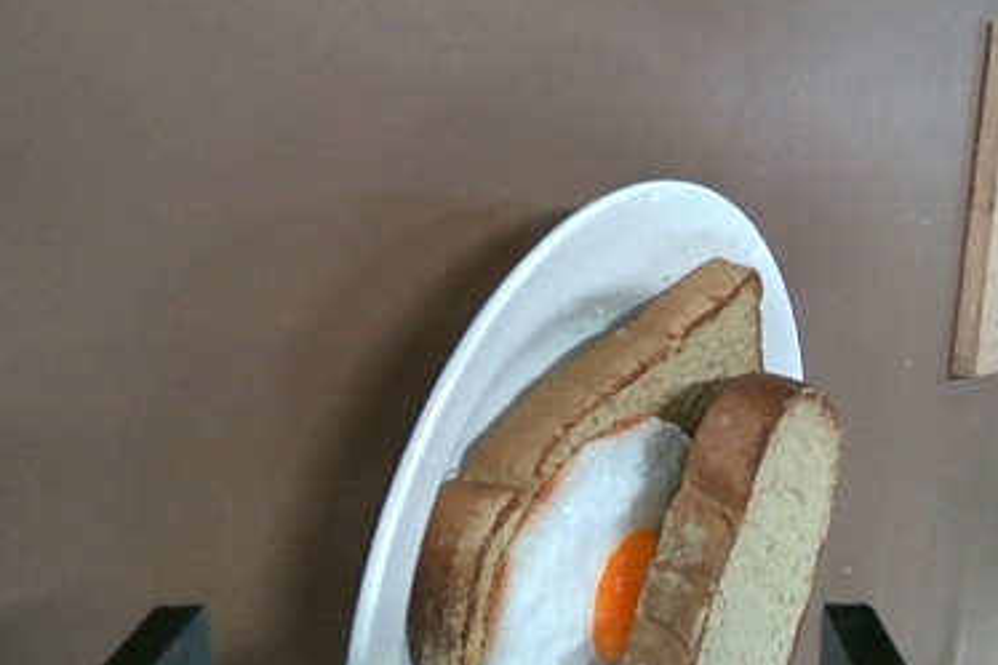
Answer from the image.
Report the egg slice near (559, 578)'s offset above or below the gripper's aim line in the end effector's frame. Down 3.3 cm.
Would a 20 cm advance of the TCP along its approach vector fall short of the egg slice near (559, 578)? No.
